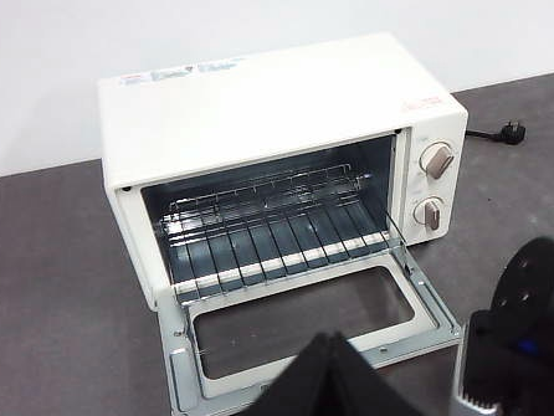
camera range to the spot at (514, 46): 97 cm
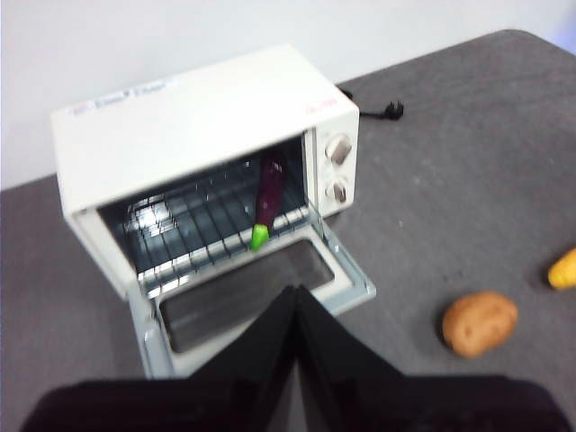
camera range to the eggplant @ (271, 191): 55 cm
